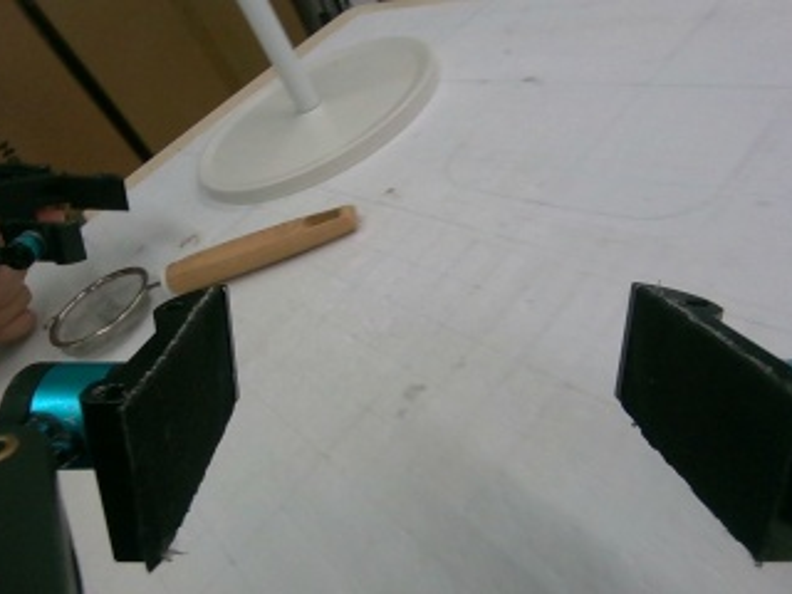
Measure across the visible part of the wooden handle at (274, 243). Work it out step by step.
Actual size ≈ 12.0 cm
Opposite edges: (166, 283), (354, 214)
Size in pixels = √((354 − 166)² + (283 − 214)²) = 200 px
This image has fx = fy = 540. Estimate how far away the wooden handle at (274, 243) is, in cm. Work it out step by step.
Depth = focal length × actual size ÷ size in pixels = 540 × 12.0 ÷ 200 = 32.4 cm
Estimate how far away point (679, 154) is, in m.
0.236
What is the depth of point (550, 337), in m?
0.199
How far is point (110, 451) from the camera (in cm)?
6.6
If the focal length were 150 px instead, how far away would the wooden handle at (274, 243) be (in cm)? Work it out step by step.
Depth = focal length × actual size ÷ size in pixels = 150 × 12.0 ÷ 200 = 9.0 cm
